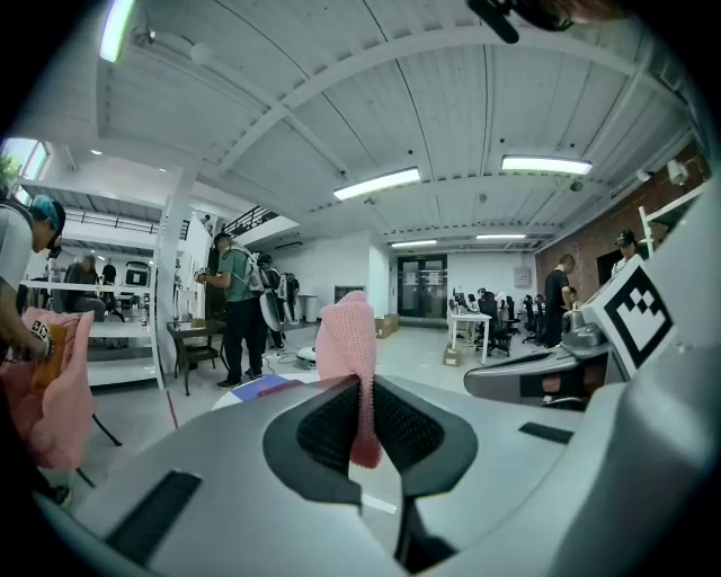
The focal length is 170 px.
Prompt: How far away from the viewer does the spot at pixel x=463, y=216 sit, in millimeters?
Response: Its depth is about 3298 millimeters.

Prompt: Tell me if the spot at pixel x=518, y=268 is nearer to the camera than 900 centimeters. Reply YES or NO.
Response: YES.

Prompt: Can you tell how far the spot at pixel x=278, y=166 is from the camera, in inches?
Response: It's about 77.9 inches away.

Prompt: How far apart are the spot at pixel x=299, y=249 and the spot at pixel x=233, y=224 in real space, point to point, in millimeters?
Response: The distance is about 3049 millimeters.

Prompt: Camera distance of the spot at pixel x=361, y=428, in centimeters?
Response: Estimated at 9.4 centimeters.

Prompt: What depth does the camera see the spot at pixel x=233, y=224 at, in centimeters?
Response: Roughly 511.2 centimeters from the viewpoint.

